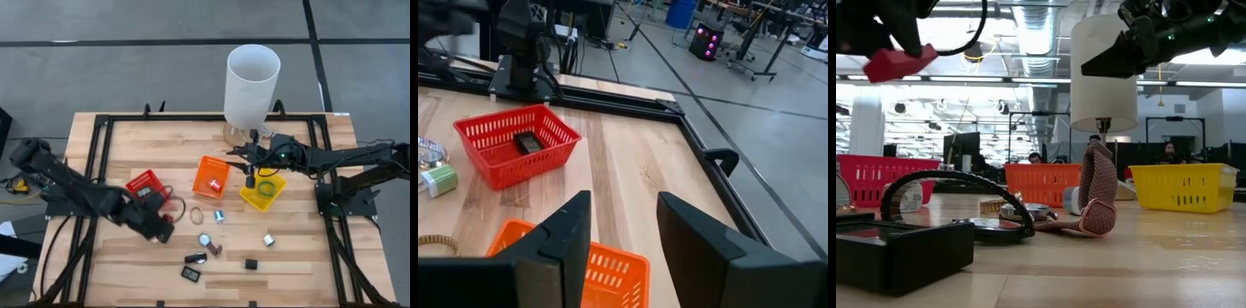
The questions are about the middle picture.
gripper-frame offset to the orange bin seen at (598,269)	Left 1.1 centimeters, then down 16.1 centimeters, then forward 13.7 centimeters
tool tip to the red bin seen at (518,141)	38.7 centimeters
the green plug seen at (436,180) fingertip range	31.7 centimeters
